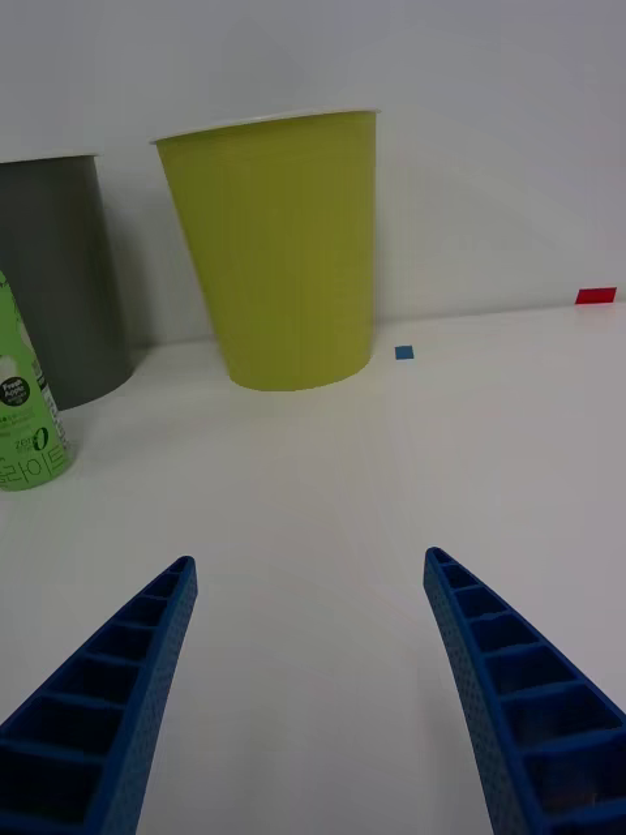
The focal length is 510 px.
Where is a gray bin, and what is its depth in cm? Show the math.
Position in the image: (59, 286)
Opposite edges: (36, 160), (85, 402)
Apparent size = sqrt((85 - 36)^2 + (402 - 160)^2) = 247 px
Actual size ≈ 22.6 cm
Distance from the camera = focal length * actual size / apparent size = 510 * 22.6 / 247 = 46.7 cm
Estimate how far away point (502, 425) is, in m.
0.393
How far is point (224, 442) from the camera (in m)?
0.420
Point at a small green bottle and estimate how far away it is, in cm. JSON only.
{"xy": [28, 397], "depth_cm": 37.1}
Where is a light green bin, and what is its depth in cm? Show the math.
Position in the image: (281, 249)
Opposite edges: (263, 118), (287, 390)
Apparent size = sqrt((287 - 263)^2 + (390 - 118)^2) = 273 px
Actual size ≈ 22.8 cm
Distance from the camera = focal length * actual size / apparent size = 510 * 22.8 / 273 = 42.6 cm
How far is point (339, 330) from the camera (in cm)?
47.8
